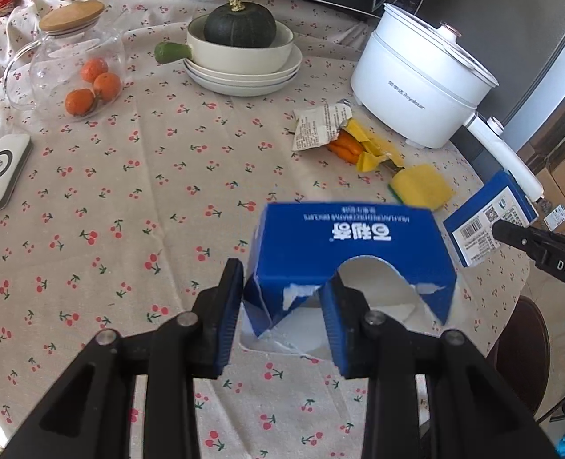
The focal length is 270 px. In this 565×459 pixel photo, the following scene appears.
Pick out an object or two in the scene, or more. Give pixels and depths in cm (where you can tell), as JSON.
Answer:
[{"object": "glass jar", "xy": [69, 65]}, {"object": "white electric pot", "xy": [421, 92], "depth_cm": 32.0}, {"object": "stacked white bowls", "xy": [243, 56], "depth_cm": 27.6}, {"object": "round cloth-covered table", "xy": [123, 194], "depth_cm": 22.6}]

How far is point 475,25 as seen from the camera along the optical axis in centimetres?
38.7

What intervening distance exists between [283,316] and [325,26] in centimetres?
53.3

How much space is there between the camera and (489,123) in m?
0.342

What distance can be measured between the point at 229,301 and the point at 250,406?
0.456 ft

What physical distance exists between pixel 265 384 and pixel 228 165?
8.41 inches

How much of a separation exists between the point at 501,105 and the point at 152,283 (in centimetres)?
71.3

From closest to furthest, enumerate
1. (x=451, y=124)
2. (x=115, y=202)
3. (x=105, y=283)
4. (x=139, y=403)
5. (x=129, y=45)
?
(x=139, y=403) → (x=105, y=283) → (x=115, y=202) → (x=129, y=45) → (x=451, y=124)

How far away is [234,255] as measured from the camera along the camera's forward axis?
236mm

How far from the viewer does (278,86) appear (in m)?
0.333

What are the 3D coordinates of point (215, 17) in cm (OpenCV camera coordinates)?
(-8.9, -27.4, 27.0)

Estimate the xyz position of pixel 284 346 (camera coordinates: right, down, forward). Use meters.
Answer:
(0.001, 0.058, 0.127)

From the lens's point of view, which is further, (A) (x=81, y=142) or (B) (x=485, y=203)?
(A) (x=81, y=142)

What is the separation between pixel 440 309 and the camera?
0.115 meters

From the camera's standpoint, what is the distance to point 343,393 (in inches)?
7.90

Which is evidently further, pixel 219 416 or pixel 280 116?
pixel 280 116

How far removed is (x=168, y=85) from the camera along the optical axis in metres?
0.308

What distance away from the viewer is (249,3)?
11.09 inches
